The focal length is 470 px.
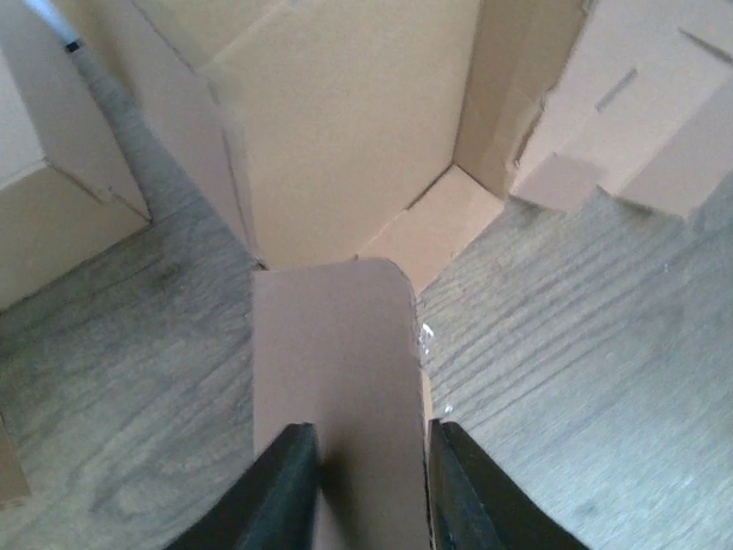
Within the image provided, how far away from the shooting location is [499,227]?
0.40 meters

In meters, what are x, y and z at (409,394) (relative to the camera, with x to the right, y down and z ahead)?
(0.009, 0.025, 0.096)

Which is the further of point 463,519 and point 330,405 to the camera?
point 330,405

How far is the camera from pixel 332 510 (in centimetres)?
9.4

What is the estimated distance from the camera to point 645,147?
40.9 cm

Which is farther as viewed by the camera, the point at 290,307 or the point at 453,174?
the point at 453,174

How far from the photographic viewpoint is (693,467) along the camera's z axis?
33.7 centimetres

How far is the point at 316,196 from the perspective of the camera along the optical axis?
0.28m

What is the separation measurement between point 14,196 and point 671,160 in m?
0.51

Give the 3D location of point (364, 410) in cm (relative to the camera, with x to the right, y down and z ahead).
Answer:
(0.0, 2.9, 9.8)

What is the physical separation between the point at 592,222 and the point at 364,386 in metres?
0.36

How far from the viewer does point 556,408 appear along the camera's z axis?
35.5 cm

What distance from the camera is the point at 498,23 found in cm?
25.3

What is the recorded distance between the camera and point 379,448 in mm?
95

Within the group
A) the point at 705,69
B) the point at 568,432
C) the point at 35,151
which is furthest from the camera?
the point at 705,69

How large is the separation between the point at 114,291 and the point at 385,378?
381 mm

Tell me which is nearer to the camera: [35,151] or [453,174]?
[35,151]

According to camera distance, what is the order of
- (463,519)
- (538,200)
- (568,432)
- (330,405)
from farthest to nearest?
(538,200)
(568,432)
(330,405)
(463,519)

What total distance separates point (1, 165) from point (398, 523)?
1.133 ft

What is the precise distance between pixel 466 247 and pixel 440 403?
13.1cm

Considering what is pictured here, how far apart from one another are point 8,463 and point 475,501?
1.426ft

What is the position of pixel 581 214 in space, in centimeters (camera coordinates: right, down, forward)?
(18.5, -5.2, 39.8)

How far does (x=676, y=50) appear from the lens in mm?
435
